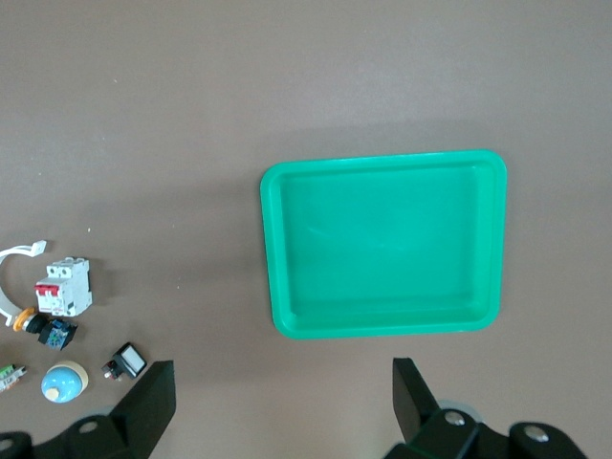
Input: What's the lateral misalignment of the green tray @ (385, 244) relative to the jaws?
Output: right: 12.8 cm
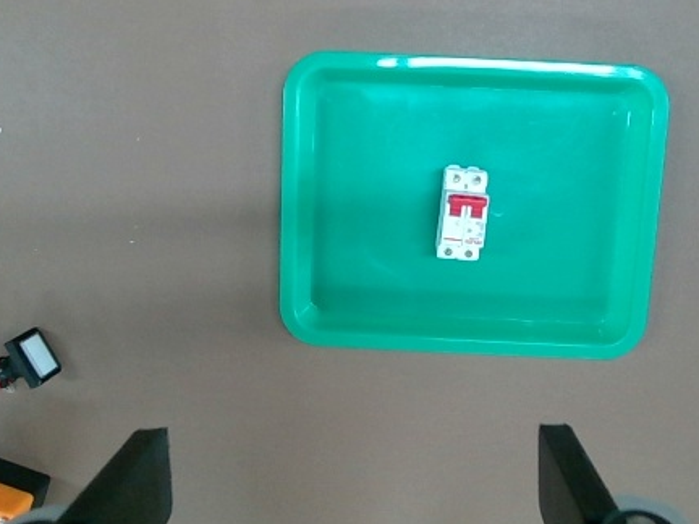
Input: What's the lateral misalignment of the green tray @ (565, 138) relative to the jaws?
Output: right: 16.8 cm
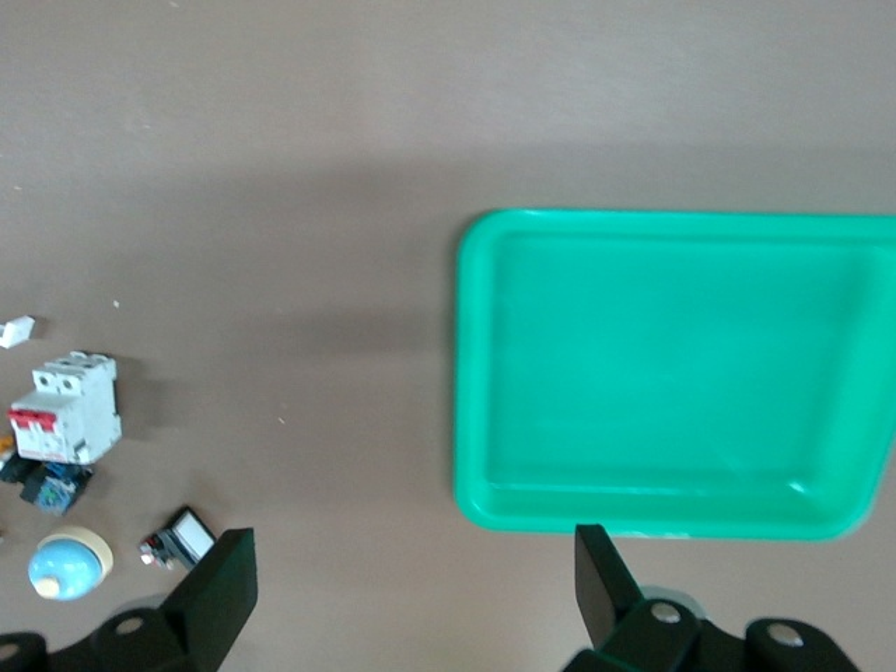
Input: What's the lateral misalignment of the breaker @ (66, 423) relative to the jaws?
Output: left: 26.8 cm
